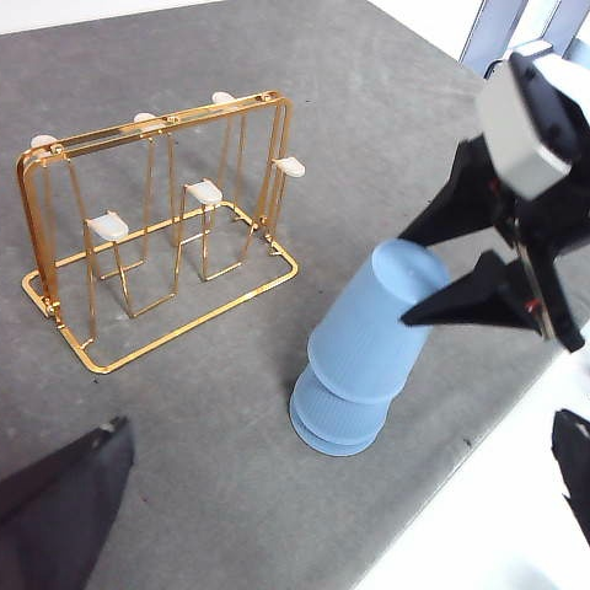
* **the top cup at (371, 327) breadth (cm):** 6.6
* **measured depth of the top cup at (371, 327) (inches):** 14.3
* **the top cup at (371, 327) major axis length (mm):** 127
